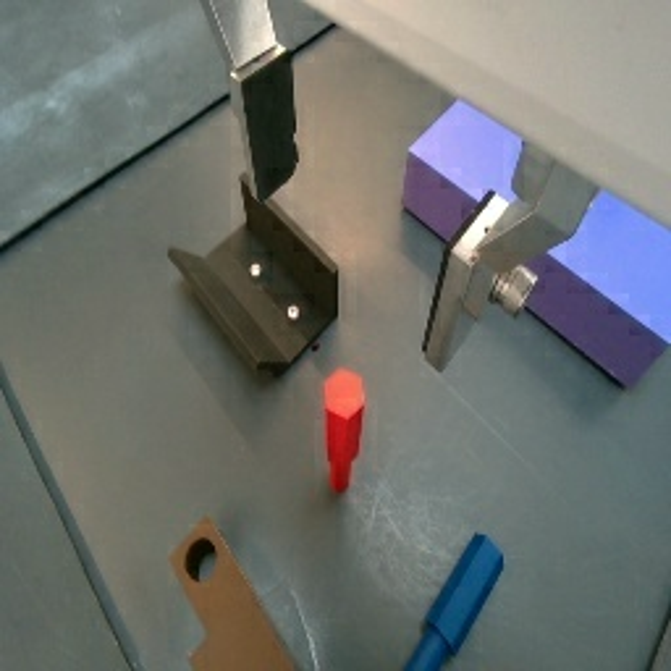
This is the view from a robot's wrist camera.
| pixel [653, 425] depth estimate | 31.3 centimeters |
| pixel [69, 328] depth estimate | 35.5 centimeters |
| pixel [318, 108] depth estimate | 48.4 centimeters |
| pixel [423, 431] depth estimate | 31.4 centimeters |
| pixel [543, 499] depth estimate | 29.1 centimeters |
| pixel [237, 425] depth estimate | 31.6 centimeters |
